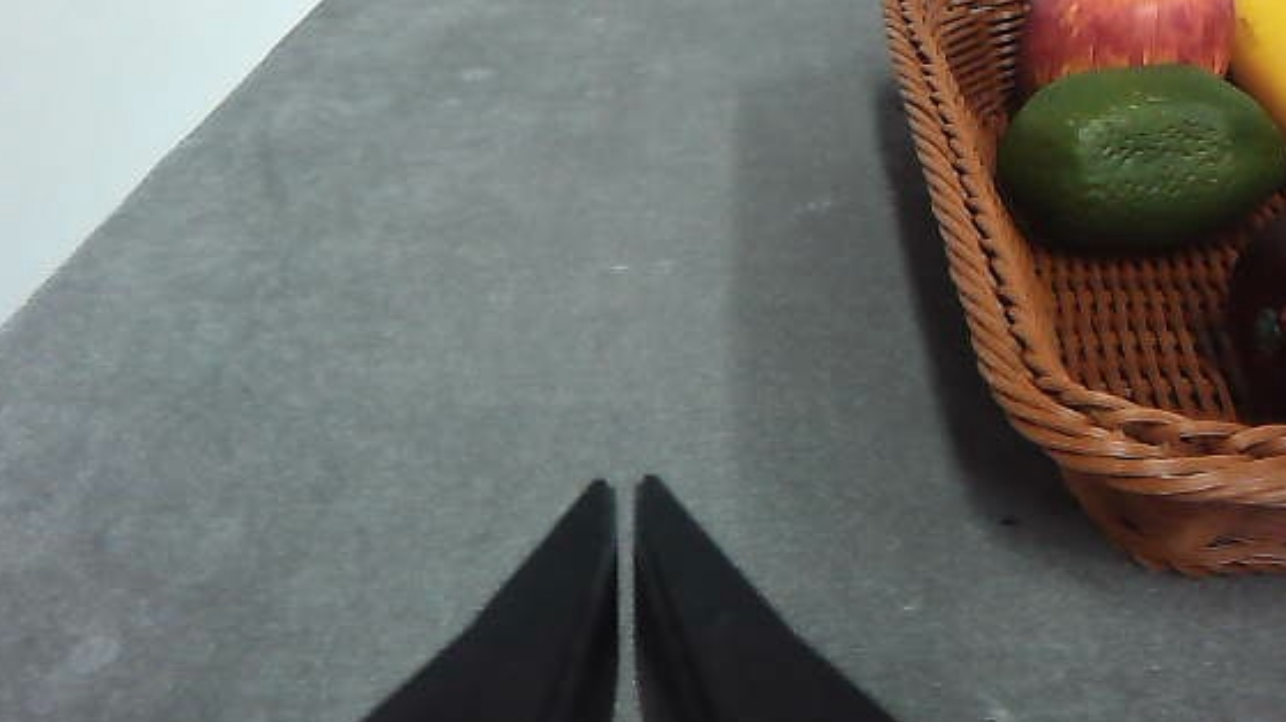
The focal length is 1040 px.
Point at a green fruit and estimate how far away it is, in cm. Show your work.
Position in the image: (1133, 155)
Endpoints: (1142, 67), (1142, 247)
Apparent size = 247 - 67 = 180 px
True size ≈ 5.8 cm
Distance = focal length · true size / apparent size = 1040 · 5.8 / 180 = 33.5 cm
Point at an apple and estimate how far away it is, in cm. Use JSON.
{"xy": [1133, 3], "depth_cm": 36.8}
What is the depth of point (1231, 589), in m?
0.255
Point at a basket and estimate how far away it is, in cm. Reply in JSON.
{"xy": [1103, 350], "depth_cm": 31.9}
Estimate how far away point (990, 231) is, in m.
0.292
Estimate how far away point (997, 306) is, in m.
0.264
